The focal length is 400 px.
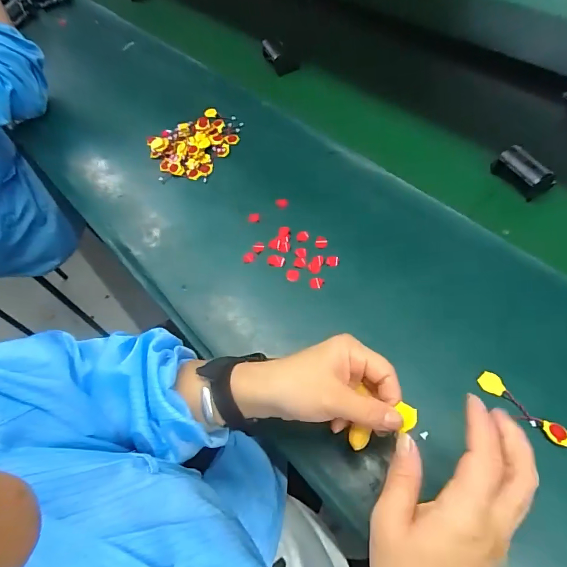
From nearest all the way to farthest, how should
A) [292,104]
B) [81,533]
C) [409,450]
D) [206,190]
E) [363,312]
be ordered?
[81,533] < [409,450] < [363,312] < [206,190] < [292,104]

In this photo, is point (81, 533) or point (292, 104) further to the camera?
point (292, 104)

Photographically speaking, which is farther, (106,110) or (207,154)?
(106,110)

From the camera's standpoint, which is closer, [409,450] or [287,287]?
[409,450]

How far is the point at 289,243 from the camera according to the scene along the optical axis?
1.755 feet

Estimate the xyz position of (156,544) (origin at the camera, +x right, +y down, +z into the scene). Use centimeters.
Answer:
(-7.6, 15.6, 23.7)

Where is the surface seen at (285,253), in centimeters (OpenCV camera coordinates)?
(0.3, -4.0, 52.6)

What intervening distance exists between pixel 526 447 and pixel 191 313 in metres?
0.385

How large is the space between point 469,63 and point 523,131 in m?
0.179

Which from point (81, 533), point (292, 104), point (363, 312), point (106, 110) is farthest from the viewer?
point (106, 110)

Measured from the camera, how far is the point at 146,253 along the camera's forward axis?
56.4cm

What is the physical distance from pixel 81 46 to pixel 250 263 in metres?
0.984

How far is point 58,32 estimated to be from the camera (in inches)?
43.92

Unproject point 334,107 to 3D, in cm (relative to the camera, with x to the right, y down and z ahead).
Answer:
(9.5, -32.6, 73.3)

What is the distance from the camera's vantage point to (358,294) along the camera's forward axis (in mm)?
478

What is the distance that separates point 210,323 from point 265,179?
0.240 meters

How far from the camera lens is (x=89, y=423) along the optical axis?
1.000ft

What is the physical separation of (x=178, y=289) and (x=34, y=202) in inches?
25.39

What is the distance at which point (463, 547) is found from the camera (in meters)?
0.228

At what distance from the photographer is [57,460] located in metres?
0.246

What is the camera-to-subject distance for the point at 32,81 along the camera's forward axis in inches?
30.13

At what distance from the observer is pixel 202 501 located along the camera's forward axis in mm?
298

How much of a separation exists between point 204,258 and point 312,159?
8.63 inches
